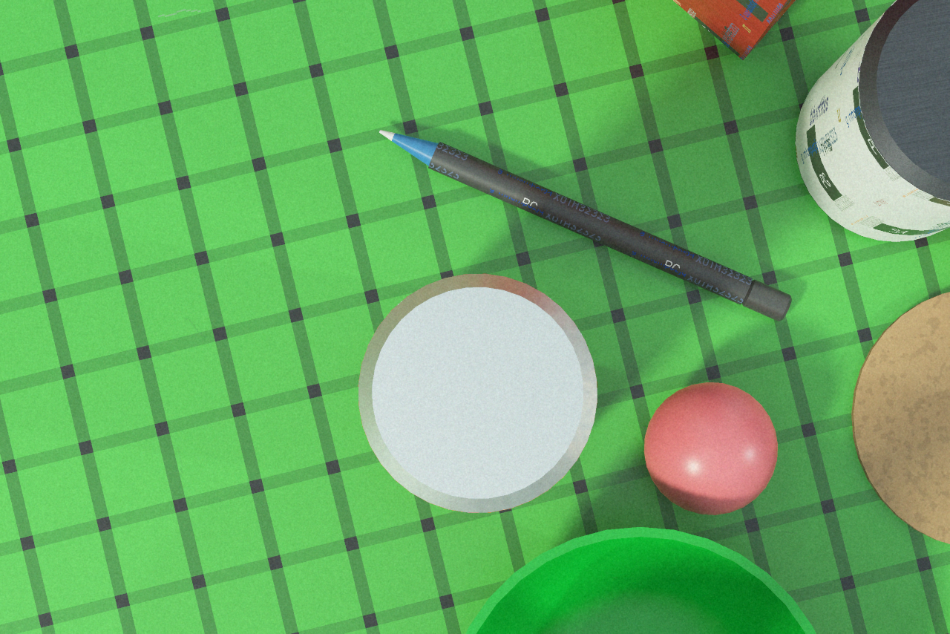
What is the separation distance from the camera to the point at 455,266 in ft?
2.234

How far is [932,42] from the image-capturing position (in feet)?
1.842

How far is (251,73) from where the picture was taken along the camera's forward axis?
0.684 meters

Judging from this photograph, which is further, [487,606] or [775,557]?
[775,557]

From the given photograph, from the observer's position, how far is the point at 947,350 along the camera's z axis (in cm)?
67.5

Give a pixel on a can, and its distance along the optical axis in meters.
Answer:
(477, 393), 0.557 meters

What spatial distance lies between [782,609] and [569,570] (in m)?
0.069

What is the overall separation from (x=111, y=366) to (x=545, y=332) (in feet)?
0.612

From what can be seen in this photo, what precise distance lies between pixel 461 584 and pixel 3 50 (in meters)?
0.236

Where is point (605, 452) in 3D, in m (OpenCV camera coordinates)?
(0.043, 0.045, 0.677)

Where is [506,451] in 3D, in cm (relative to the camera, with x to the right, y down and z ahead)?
(0.9, 3.7, 55.6)

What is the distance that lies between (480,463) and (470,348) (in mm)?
32

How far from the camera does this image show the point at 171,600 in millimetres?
675

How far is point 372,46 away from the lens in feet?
2.247

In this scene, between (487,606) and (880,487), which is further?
(880,487)

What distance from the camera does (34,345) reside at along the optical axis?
2.230 ft

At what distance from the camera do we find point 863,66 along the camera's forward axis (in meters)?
0.565
